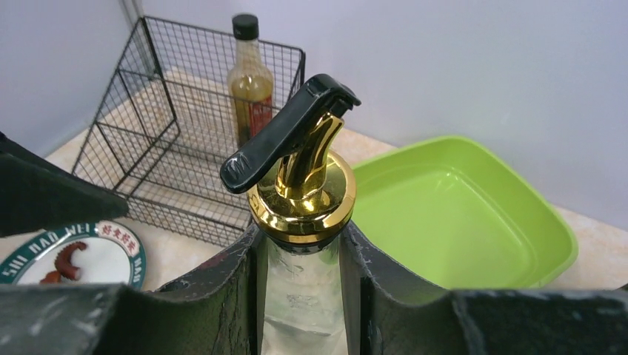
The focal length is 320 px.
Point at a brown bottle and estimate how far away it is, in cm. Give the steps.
Pixel: (249, 77)
Edge pixels: (227, 82), (271, 75)
Apparent size = √((271 − 227)² + (82 − 75)²) = 45 px
Physical size ≈ 6.1 cm
Distance = focal length × physical size / apparent size = 320 × 6.1 / 45 = 43.4 cm
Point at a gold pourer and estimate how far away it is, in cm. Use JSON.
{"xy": [295, 177], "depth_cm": 8.9}
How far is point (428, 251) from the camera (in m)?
0.52
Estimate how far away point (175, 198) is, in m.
0.55
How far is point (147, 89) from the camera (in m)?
0.74
